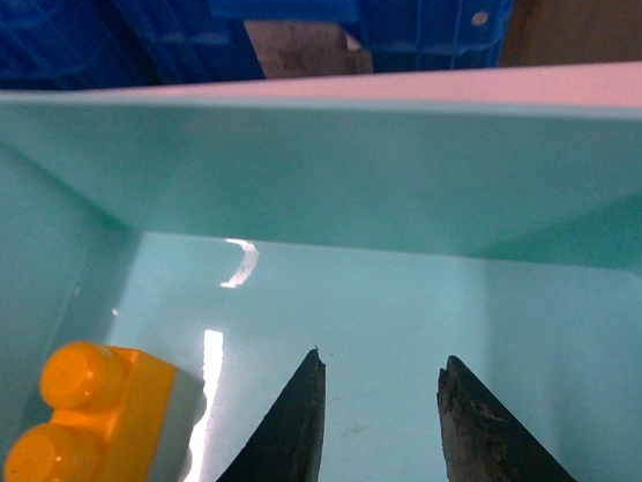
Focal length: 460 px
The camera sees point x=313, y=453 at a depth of 7.8 centimeters.
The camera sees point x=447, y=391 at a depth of 8.9 centimeters.
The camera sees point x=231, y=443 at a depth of 21.3 centimeters.
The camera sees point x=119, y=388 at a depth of 18.8 centimeters.
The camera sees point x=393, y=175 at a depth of 19.0 centimeters.
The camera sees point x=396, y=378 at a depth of 21.6 centimeters.
